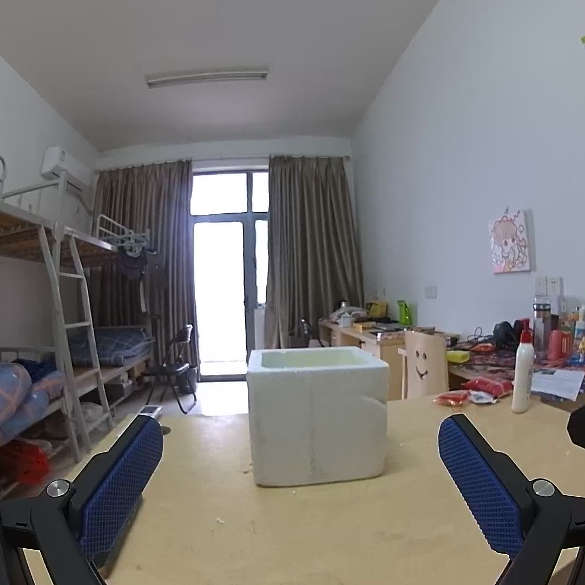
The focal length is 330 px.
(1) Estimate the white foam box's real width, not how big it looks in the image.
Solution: about 17.6 cm
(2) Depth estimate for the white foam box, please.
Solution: about 39.9 cm
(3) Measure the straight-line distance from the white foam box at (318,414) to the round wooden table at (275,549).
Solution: about 17.3 cm
